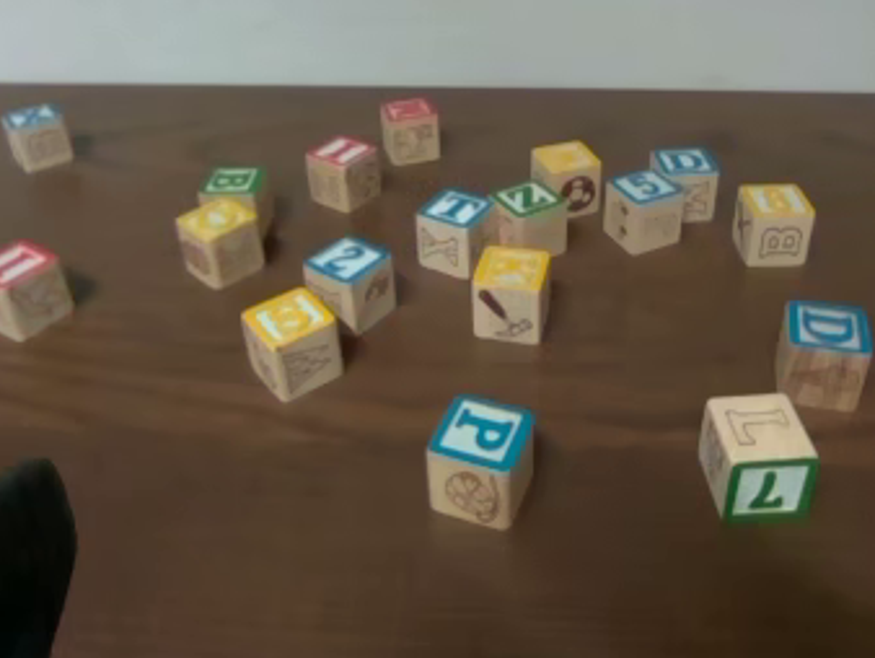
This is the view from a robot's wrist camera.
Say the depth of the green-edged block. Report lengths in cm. 28 cm
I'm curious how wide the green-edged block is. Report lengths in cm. 4 cm
